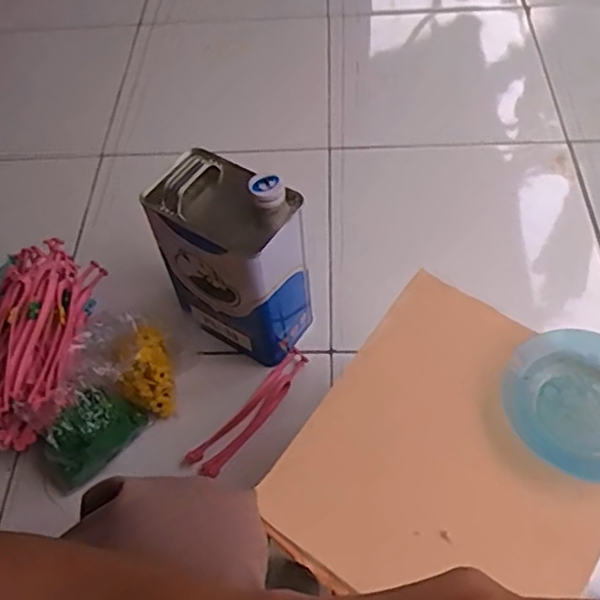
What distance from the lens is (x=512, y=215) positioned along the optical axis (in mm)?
1034

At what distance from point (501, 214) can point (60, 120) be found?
98.7cm

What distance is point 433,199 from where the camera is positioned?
3.455ft

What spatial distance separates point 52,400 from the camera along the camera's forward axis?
0.713 meters

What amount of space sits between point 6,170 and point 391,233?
67.5 centimetres

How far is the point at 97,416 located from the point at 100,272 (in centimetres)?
19.1

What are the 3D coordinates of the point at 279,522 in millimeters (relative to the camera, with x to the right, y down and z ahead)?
(-16, 174, 487)

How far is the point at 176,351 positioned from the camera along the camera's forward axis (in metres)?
0.825

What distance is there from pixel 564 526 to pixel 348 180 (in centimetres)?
70.4

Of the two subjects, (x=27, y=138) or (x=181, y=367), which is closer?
(x=181, y=367)

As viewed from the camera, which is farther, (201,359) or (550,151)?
(550,151)

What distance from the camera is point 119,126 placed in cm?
108.2

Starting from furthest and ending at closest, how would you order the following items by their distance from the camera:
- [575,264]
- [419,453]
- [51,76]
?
1. [51,76]
2. [575,264]
3. [419,453]

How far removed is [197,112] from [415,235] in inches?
17.93

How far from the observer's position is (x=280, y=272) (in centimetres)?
69.7

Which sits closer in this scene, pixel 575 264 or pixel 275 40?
pixel 575 264

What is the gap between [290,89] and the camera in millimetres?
1167

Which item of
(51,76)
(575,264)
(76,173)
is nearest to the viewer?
(575,264)

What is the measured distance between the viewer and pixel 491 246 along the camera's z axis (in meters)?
1.047

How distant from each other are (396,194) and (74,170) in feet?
1.865

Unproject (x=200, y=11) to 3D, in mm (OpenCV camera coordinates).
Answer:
(-214, -620, 1344)

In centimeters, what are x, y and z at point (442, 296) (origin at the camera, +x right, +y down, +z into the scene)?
(12.8, -0.3, 56.3)

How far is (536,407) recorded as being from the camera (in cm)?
51.8
